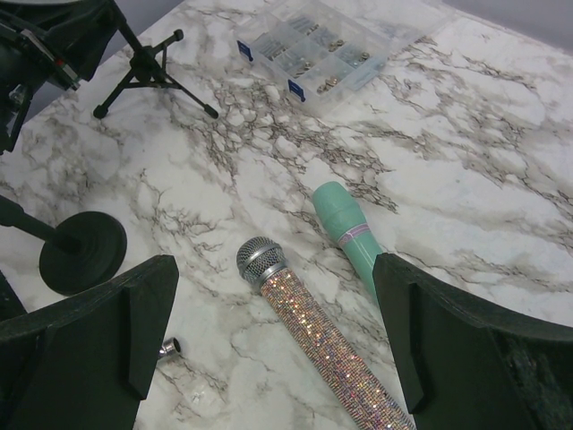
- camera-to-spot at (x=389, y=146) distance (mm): 440
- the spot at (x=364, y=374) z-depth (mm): 306
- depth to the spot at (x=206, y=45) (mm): 578
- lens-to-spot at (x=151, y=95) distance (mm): 547
